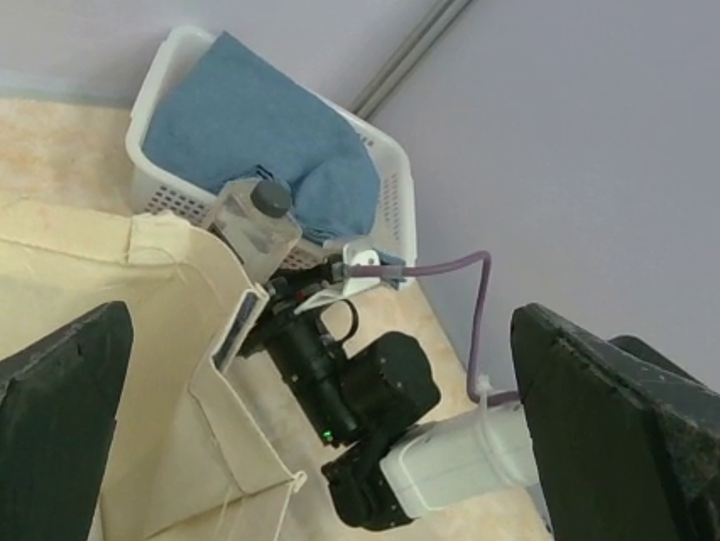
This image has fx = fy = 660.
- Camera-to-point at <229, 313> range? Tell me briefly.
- Around 0.407 metres.
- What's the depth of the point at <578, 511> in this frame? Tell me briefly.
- I'd estimate 0.117 metres.
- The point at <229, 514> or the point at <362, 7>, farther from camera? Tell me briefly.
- That would be the point at <362, 7>.
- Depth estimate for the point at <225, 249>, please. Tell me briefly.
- Depth: 0.411 metres.
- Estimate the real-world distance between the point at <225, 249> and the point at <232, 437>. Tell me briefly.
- Estimated: 0.124 metres.
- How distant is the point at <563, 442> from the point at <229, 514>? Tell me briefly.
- roughly 0.250 metres
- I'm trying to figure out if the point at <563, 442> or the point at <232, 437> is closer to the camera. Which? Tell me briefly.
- The point at <563, 442> is in front.
